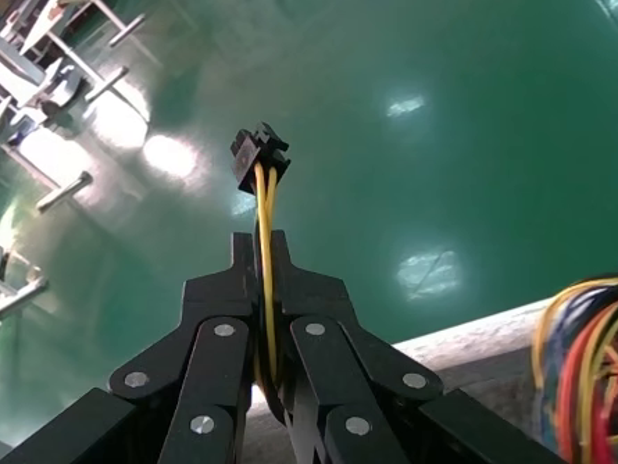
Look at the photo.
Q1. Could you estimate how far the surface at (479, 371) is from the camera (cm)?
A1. It's 46 cm away.

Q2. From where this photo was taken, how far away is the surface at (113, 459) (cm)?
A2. Looks like 9 cm.

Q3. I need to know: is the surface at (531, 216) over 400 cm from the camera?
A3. no

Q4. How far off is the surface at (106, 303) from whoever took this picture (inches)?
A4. About 117 in from the camera.

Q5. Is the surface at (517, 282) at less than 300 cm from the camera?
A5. yes

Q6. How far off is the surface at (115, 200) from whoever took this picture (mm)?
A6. The camera is 3523 mm from the surface at (115, 200).

